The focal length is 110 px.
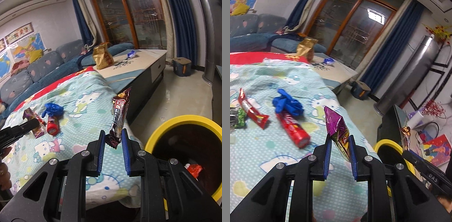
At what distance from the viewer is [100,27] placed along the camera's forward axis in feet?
6.80

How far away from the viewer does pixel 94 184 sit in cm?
14.6

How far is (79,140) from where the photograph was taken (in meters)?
0.22

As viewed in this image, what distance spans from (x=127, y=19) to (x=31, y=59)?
8.269 feet

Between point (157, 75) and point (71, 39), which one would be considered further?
point (71, 39)

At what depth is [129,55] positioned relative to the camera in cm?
108.9

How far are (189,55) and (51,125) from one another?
196.4cm

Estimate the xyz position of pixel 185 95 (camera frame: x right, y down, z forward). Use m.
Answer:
(0.872, -0.179, 1.002)

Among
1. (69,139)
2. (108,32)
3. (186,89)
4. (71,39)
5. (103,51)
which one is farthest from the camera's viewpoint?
(71,39)

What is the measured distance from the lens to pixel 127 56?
1178 mm

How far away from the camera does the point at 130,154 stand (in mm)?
76

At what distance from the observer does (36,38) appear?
182.5cm

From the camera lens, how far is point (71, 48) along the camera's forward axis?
241.3 centimetres

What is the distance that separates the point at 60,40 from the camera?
93.50 inches

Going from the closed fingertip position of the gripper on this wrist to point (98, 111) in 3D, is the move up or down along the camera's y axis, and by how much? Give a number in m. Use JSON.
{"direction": "up", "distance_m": 0.032}

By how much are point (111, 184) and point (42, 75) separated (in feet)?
8.91

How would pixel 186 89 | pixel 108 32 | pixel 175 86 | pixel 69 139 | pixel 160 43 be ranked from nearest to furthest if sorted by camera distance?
1. pixel 69 139
2. pixel 186 89
3. pixel 175 86
4. pixel 160 43
5. pixel 108 32

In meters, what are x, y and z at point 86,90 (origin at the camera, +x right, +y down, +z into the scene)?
(-0.091, -0.076, 0.380)

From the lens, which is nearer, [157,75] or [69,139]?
[69,139]

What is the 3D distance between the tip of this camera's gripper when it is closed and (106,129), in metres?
0.10

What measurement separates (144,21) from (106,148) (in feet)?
8.07

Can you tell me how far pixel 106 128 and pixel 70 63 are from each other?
2.27 meters

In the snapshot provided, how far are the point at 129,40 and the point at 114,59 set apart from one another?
1416mm

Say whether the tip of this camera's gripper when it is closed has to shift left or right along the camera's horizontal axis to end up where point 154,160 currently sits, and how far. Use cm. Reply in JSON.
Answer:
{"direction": "right", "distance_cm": 3.0}

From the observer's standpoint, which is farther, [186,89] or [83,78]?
[186,89]

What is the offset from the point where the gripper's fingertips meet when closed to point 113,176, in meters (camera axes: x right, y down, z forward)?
(0.001, 0.075, 0.023)

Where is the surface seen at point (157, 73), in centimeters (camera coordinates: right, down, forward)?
(54.7, -44.3, 109.2)
